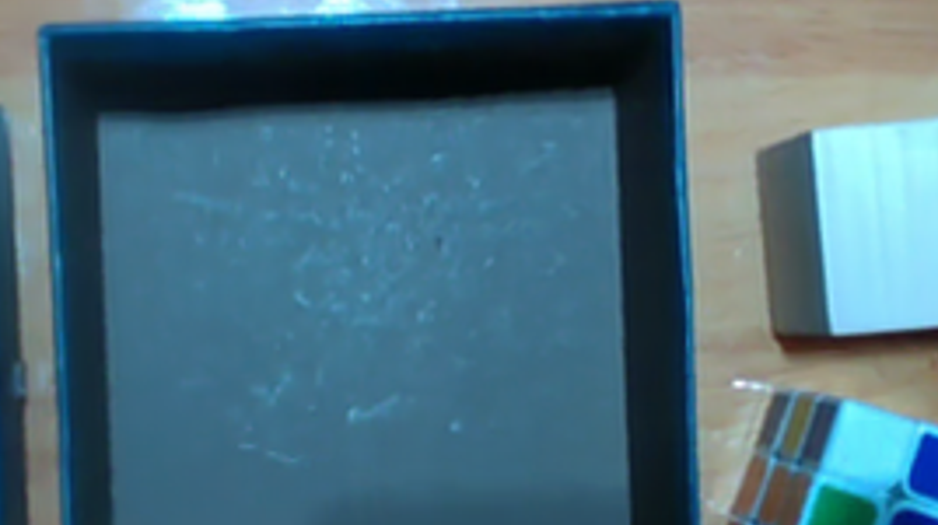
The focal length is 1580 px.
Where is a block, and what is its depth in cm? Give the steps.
Location: (890, 197)
Opposite edges: (885, 123), (904, 332)
Apparent size = sqrt((904 - 885)^2 + (332 - 123)^2) = 210 px
Physical size: about 5.0 cm
Distance = focal length * physical size / apparent size = 1580 * 5.0 / 210 = 37.6 cm
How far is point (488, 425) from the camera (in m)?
0.43
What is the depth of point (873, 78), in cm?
42.9
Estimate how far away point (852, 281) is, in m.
0.38
